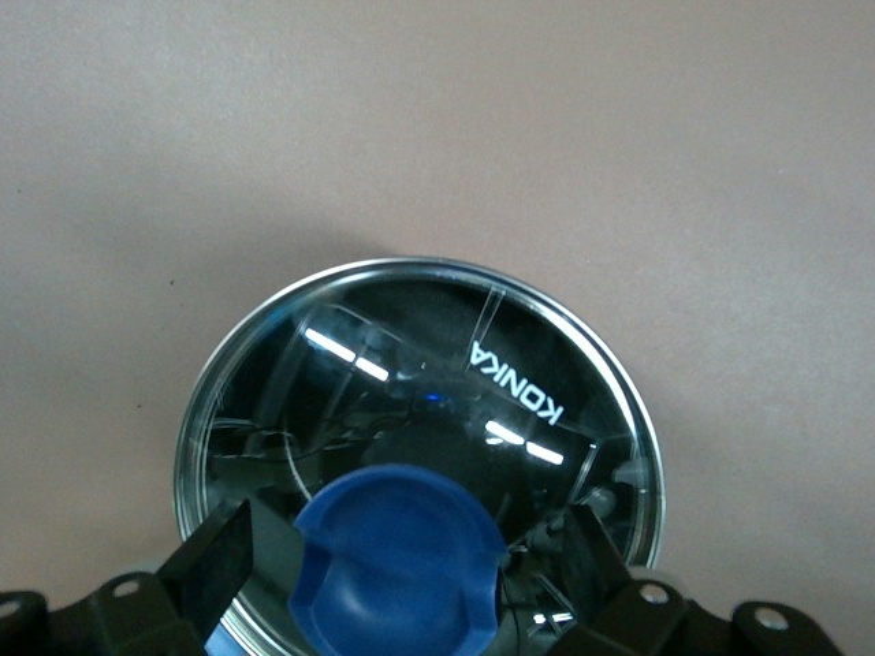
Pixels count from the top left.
where's the round blue knob @ <399, 566> from the tool tip, lateral vertical and depth
Measure in centimeters. Use signs: + is right and up and forward.
[-0.2, -0.5, -1.0]
